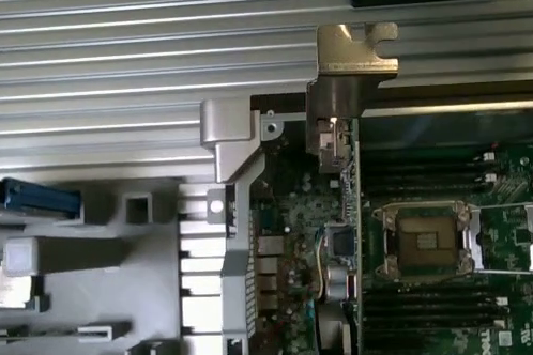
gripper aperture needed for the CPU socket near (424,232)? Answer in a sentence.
From the image, the width of the CPU socket near (424,232) is estimated at 0.079 meters.

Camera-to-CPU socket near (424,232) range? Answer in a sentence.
The CPU socket near (424,232) is at a depth of 0.408 meters.

